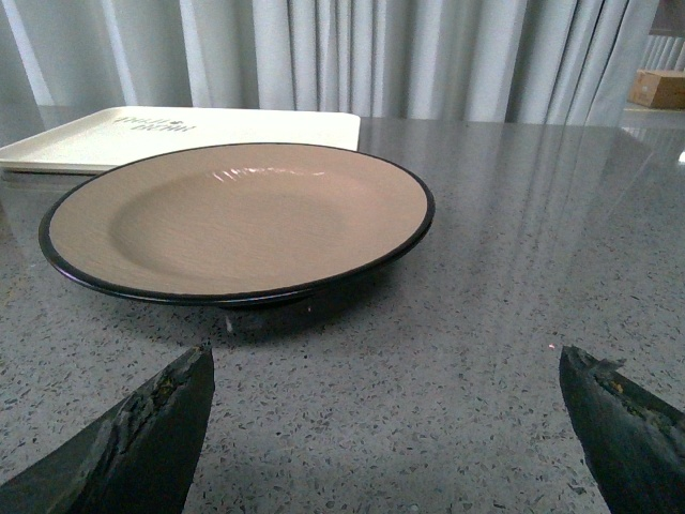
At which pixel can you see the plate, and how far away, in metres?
(234, 213), 0.303 metres

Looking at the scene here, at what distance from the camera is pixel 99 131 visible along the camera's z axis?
22.95 inches

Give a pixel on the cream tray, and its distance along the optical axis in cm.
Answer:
(86, 139), 54.4 cm

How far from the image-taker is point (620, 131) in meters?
0.631

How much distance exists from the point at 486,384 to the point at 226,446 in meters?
0.115

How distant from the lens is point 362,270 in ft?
0.607

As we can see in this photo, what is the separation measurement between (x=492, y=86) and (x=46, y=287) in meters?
0.646

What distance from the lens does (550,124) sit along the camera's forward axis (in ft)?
2.225

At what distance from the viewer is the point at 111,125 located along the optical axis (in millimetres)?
607

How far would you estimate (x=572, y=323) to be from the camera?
9.20 inches

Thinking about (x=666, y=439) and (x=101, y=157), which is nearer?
(x=666, y=439)

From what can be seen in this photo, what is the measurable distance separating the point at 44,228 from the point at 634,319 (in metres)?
0.320

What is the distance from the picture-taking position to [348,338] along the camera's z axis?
0.219 m

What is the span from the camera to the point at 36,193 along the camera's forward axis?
38.7 cm

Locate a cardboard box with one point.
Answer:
[657, 88]

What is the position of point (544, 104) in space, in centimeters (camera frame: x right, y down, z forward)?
(31.7, -24.8, 66.5)

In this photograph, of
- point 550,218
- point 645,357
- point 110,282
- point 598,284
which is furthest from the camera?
point 550,218

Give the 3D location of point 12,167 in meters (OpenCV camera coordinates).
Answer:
(-0.337, -0.096, 0.430)

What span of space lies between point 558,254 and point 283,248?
0.641 ft
